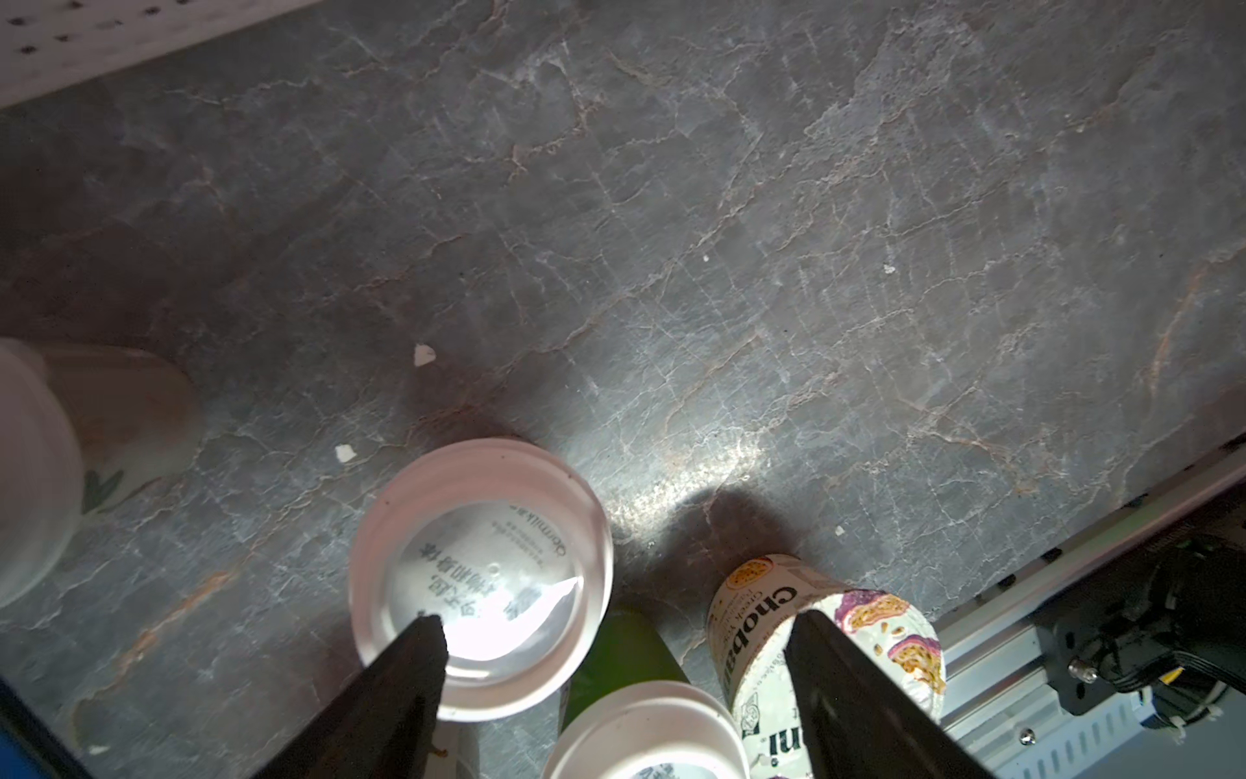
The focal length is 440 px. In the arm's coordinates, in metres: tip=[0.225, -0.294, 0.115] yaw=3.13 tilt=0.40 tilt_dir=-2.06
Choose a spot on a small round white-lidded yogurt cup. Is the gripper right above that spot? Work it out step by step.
Small round white-lidded yogurt cup: pixel (482, 539)
Where the gripper would land: (601, 574)
Error right in the picture ≈ -0.031 m
Error up in the picture ≈ 0.011 m
Picture right, in the arm's axes = (cos(yaw), sin(yaw)) = (cos(3.13), sin(3.13)) = (-1.000, 0.012)
Picture up, in the arm's axes = (-sin(yaw), cos(yaw)) = (-0.012, -1.000)
Move = error right · picture right + error up · picture up = -0.031 · (-1.000, 0.012) + 0.011 · (-0.012, -1.000) = (0.031, -0.011) m
Goal = tip + move = (0.225, -0.294) + (0.031, -0.011) = (0.256, -0.305) m
Length of the move = √(0.031² + (-0.011)²) = 0.033 m
Lined up (within 0.02 m)? 0.033 ≥ 0.02, so no
